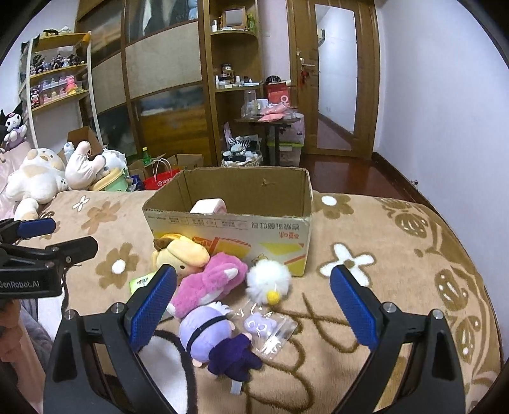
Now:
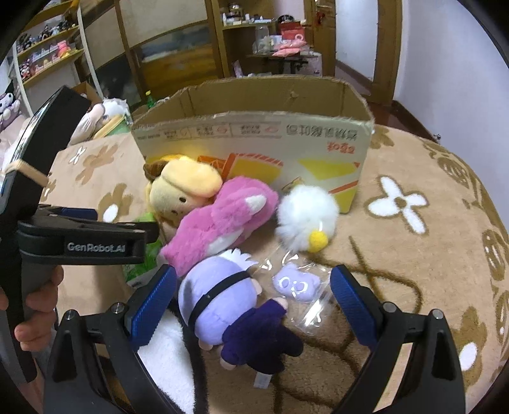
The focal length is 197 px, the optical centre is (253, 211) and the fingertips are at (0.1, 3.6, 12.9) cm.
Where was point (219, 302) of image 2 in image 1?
[207, 332]
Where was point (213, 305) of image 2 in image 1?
[203, 334]
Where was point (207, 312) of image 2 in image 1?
[199, 338]
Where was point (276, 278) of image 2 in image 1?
[246, 321]
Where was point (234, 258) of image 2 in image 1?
[217, 307]
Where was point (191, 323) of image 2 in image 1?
[187, 348]
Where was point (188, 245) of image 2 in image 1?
[187, 298]
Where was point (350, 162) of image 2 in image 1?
[296, 243]
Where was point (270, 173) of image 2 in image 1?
[242, 251]
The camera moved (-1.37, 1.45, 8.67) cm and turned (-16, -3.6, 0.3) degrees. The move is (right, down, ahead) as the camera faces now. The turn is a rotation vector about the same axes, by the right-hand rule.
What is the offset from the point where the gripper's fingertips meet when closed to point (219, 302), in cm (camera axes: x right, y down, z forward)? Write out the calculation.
In image 1: (207, 332)
Lens distortion: too large to triangulate
Depth ≈ 11.6 cm
Right of the camera ≈ -2.2 cm
Down from the camera ≈ 5.8 cm
Offset = (right, down, depth) - fingertips = (-2.2, 5.8, 11.6) - (0.1, 3.6, 12.9) = (-2.3, 2.2, -1.3) cm
Between the fingers? maybe
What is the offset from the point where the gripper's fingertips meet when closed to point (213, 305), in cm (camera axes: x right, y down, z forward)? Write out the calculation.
In image 1: (203, 334)
Lens distortion: too large to triangulate
Depth ≈ 11.4 cm
Right of the camera ≈ -2.6 cm
Down from the camera ≈ 6.0 cm
Offset = (right, down, depth) - fingertips = (-2.6, 6.0, 11.4) - (0.1, 3.6, 12.9) = (-2.7, 2.4, -1.5) cm
Between the fingers? no
